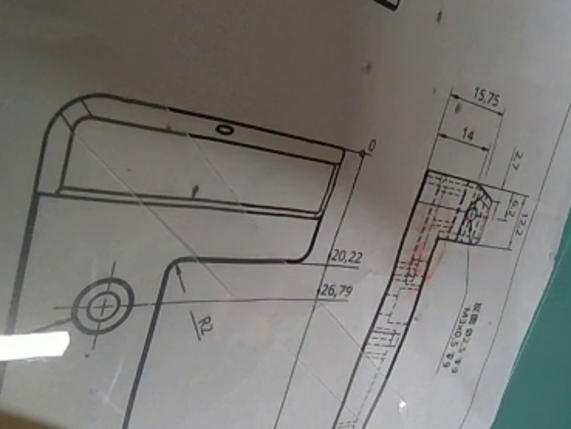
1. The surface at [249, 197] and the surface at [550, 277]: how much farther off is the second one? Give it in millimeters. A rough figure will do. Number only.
80
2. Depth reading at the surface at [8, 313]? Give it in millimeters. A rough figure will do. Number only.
74
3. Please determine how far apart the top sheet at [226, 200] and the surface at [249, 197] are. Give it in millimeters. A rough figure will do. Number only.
4
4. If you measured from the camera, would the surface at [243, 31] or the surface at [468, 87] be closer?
surface at [243, 31]
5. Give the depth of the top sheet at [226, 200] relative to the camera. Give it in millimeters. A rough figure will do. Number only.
88
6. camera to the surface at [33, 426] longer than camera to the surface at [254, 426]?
no
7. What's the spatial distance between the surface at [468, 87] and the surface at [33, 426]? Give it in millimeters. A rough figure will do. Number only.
90
